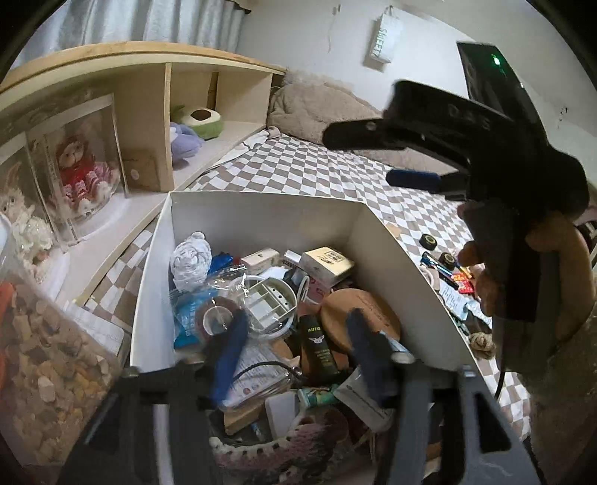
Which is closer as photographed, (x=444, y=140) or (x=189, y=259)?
(x=444, y=140)

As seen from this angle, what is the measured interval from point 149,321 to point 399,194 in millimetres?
774

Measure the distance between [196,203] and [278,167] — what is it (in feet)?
1.400

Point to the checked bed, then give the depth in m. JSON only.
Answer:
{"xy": [316, 172], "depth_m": 0.660}

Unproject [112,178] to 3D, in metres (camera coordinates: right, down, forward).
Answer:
(-0.328, -0.140, 0.293)

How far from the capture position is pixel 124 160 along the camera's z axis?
0.317 metres

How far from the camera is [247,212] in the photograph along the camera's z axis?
0.276 m

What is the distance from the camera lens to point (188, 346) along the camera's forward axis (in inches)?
8.36

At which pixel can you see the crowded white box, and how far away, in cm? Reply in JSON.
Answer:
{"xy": [406, 268], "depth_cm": 24.2}

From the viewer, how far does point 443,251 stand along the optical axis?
515mm

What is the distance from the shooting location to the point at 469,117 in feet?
0.217

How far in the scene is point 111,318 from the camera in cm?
20.9

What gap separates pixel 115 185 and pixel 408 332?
0.513 metres

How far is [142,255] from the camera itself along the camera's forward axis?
0.951 feet

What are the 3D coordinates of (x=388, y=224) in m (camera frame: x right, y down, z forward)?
(0.234, -0.081, 0.544)

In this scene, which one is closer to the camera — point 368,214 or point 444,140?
point 444,140

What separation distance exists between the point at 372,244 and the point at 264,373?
0.214 meters

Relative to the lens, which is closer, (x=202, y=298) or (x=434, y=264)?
(x=202, y=298)

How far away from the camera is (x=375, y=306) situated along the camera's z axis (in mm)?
259
